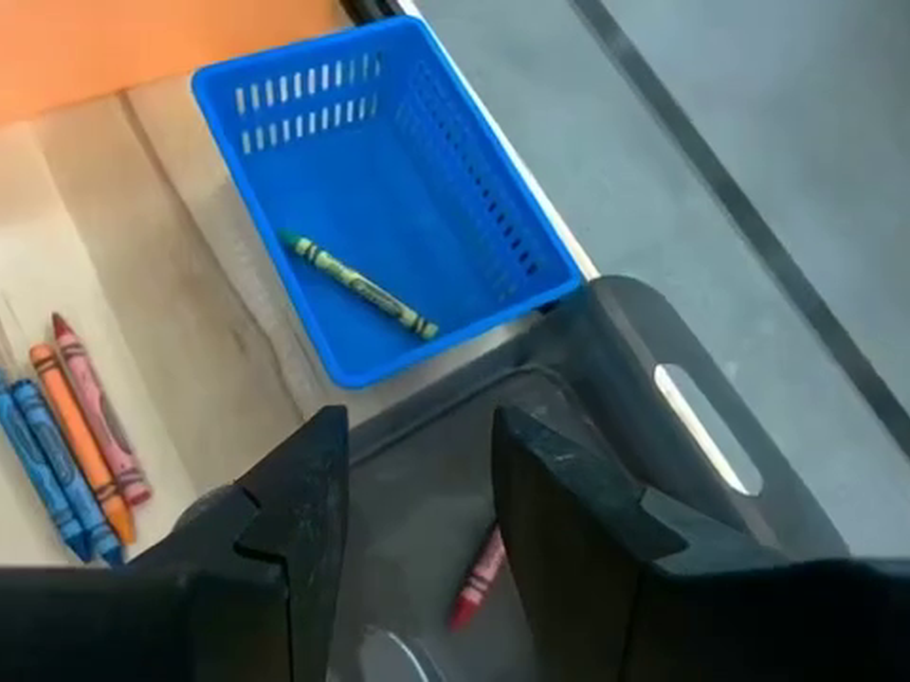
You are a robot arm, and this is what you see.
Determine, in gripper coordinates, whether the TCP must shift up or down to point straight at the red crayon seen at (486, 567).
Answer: Down
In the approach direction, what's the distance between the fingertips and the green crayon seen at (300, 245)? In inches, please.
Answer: ~7.6 inches
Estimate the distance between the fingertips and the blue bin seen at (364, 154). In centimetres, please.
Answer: ~24.2 centimetres
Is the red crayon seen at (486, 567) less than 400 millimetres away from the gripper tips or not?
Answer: Yes
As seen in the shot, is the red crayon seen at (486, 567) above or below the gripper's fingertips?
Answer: Below
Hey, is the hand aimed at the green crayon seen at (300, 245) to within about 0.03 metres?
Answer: No
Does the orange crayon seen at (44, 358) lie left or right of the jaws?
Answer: Left
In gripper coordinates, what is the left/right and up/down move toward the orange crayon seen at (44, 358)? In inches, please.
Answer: 5.9 inches left / 1.7 inches down
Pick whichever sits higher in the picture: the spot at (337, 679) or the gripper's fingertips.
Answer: The gripper's fingertips
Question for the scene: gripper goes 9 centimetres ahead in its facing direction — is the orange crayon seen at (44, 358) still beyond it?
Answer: Yes
